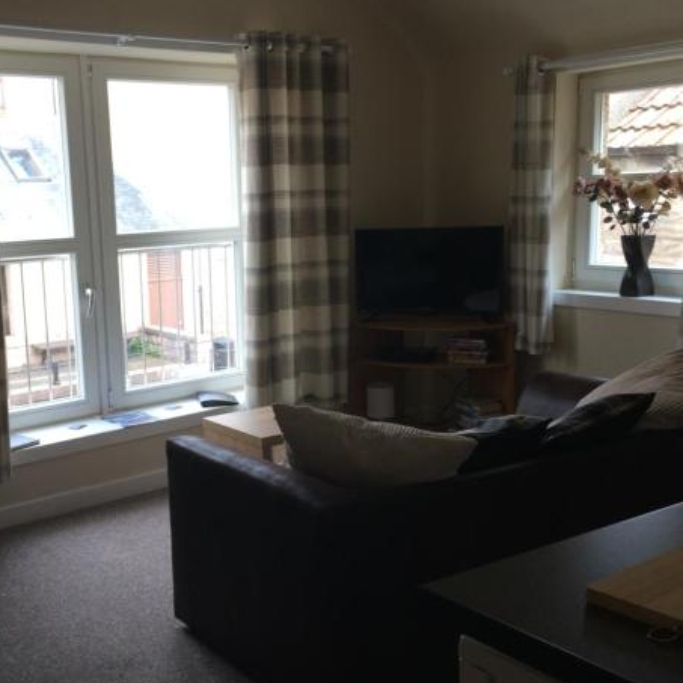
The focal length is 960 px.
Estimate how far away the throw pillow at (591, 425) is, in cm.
258.8
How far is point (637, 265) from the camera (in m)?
4.469
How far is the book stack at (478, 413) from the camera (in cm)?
491.8
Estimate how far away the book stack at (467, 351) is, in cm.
482.8
